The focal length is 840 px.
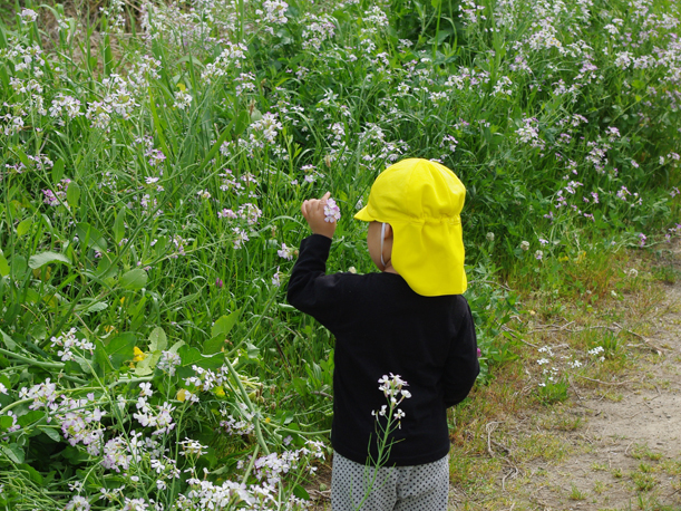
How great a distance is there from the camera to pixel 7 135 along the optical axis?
300 cm

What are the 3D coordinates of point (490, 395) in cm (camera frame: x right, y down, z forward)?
(61, 56, 342)

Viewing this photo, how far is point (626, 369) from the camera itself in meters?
3.72

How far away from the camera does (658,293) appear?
433cm

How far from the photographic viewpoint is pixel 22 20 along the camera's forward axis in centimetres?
377

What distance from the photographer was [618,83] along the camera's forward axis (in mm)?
5075

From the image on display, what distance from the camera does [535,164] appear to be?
4713mm

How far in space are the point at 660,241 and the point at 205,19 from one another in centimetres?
289

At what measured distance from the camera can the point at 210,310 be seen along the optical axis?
302 centimetres

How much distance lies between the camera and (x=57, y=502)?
7.20 feet

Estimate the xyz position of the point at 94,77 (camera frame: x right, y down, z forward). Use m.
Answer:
(-1.10, -0.79, 3.75)

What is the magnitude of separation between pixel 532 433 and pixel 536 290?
108 cm

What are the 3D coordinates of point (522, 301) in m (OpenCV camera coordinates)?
(0.89, 0.23, 4.11)

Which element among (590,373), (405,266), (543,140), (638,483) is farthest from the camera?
(543,140)

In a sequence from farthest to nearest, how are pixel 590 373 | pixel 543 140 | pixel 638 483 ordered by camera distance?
pixel 543 140
pixel 590 373
pixel 638 483

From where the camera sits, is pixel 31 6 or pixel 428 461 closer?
pixel 428 461

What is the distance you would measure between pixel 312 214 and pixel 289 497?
0.75m

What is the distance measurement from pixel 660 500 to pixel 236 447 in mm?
1433

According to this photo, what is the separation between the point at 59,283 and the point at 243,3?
2440 mm

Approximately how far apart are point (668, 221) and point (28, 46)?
12.0 feet

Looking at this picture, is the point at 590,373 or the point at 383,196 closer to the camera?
the point at 383,196

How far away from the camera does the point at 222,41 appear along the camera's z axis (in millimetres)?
4572

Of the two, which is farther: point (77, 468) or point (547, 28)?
point (547, 28)
